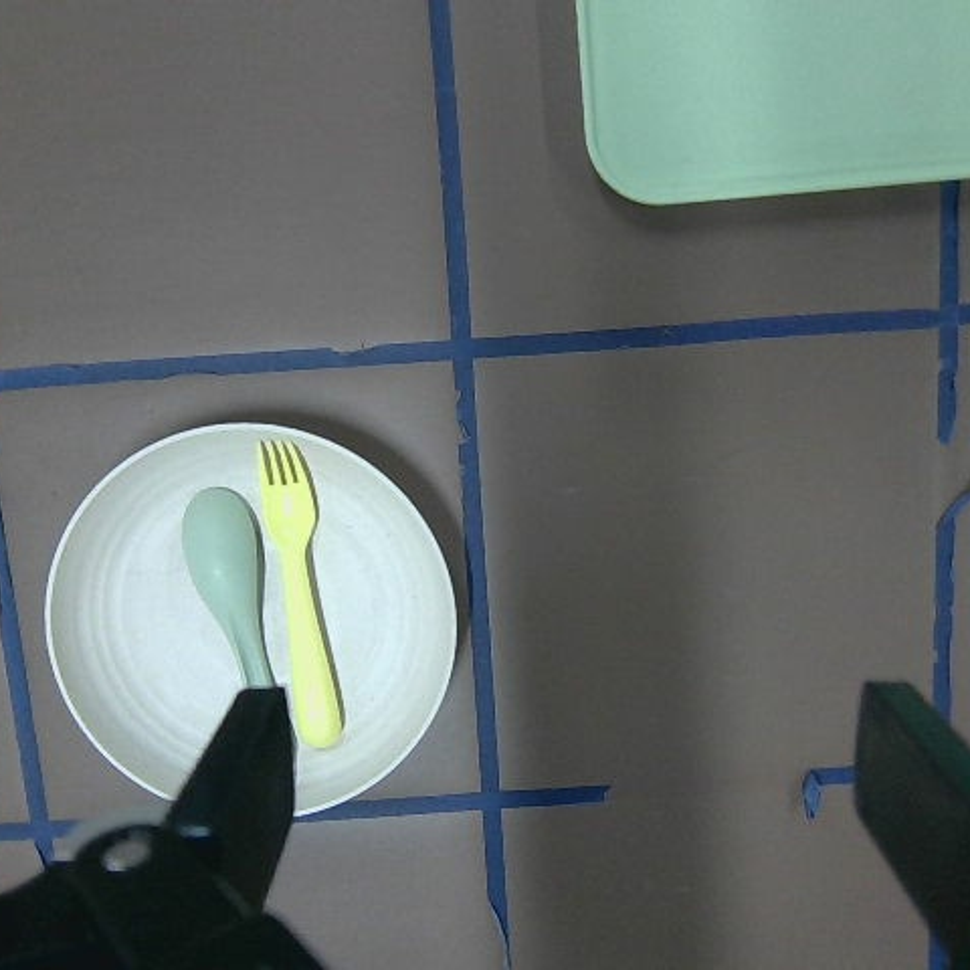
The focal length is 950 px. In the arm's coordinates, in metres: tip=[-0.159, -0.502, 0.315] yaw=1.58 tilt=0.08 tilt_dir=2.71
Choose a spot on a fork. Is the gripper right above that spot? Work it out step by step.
Fork: pixel (281, 469)
Where the gripper would land: (519, 474)
Error right in the picture ≈ -0.119 m
Error up in the picture ≈ 0.005 m
Picture right, in the arm's axes = (cos(yaw), sin(yaw)) = (cos(1.58), sin(1.58)) = (-0.009, 1.000)
Picture up, in the arm's axes = (-sin(yaw), cos(yaw)) = (-1.000, -0.009)
Move = error right · picture right + error up · picture up = -0.119 · (-0.009, 1.000) + 0.005 · (-1.000, -0.009) = (-0.004, -0.119) m
Goal = tip + move = (-0.159, -0.502) + (-0.004, -0.119) = (-0.163, -0.621) m
Length of the move = √((-0.004)² + (-0.119)²) = 0.119 m
Lined up (within 0.02 m)? 0.119 ≥ 0.02, so no
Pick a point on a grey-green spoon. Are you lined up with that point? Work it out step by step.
Grey-green spoon: pixel (219, 530)
Where the gripper would land: (519, 474)
Error right in the picture ≈ -0.153 m
Error up in the picture ≈ -0.026 m
Picture right, in the arm's axes = (cos(yaw), sin(yaw)) = (cos(1.58), sin(1.58)) = (-0.009, 1.000)
Picture up, in the arm's axes = (-sin(yaw), cos(yaw)) = (-1.000, -0.009)
Move = error right · picture right + error up · picture up = -0.153 · (-0.009, 1.000) + (-0.026) · (-1.000, -0.009) = (0.027, -0.153) m
Goal = tip + move = (-0.159, -0.502) + (0.027, -0.153) = (-0.132, -0.655) m
Length of the move = √(0.027² + (-0.153)²) = 0.155 m
Lined up (within 0.02 m)? 0.155 ≥ 0.02, so no
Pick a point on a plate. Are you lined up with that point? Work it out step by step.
Plate: pixel (144, 661)
Where the gripper would land: (519, 474)
Error right in the picture ≈ -0.197 m
Error up in the picture ≈ -0.095 m
Picture right, in the arm's axes = (cos(yaw), sin(yaw)) = (cos(1.58), sin(1.58)) = (-0.009, 1.000)
Picture up, in the arm's axes = (-sin(yaw), cos(yaw)) = (-1.000, -0.009)
Move = error right · picture right + error up · picture up = -0.197 · (-0.009, 1.000) + (-0.095) · (-1.000, -0.009) = (0.097, -0.196) m
Goal = tip + move = (-0.159, -0.502) + (0.097, -0.196) = (-0.062, -0.698) m
Length of the move = √(0.097² + (-0.196)²) = 0.219 m
Lined up (within 0.02 m)? 0.219 ≥ 0.02, so no
